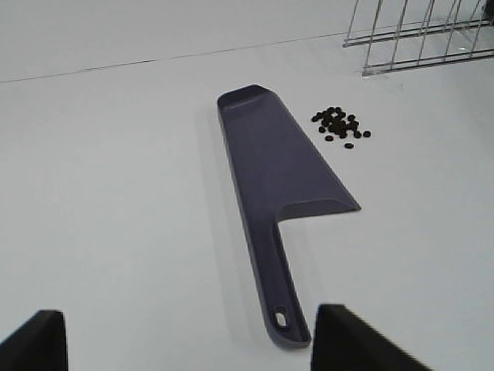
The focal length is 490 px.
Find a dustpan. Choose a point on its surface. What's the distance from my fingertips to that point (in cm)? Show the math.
Where the fingertips would meet: at (186, 342), depth ≈ 12.1 cm
Dustpan: at (269, 175), depth ≈ 52.0 cm
Forward = object depth − fingertip depth = 52.0 − 12.1 = 39.9 cm
Right of the fingertips ≈ 8.7 cm
Down from the fingertips ≈ -7.0 cm
Distance = √(forward² + right² + down²) = √(39.9² + 8.7² + (-7.0)²) = 41.4 cm
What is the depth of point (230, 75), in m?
0.645
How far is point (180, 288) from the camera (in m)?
0.435
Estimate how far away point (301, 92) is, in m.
0.612
